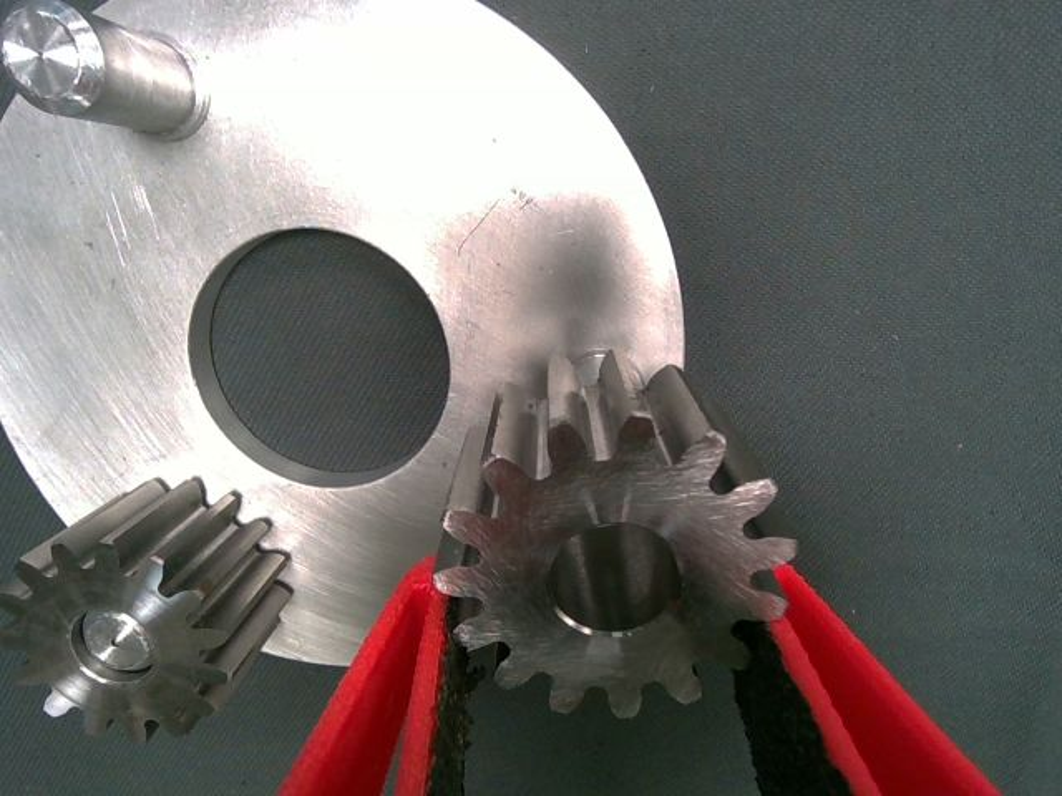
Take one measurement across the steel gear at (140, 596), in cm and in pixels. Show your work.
Physical size: about 4.0 cm
Edges: (91, 515), (210, 713)
Size in the image = sqrt((210 - 91)^2 + (713 - 515)^2) = 231 px
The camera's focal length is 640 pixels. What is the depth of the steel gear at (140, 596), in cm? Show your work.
Distance from the camera = focal length * physical size / size in the image = 640 * 4.0 / 231 = 11.1 cm
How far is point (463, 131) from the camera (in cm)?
10.9
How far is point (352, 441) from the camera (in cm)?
13.2
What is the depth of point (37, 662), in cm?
10.7
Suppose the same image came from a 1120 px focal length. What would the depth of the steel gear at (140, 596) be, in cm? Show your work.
Distance from the camera = focal length * physical size / size in the image = 1120 * 4.0 / 231 = 19.4 cm
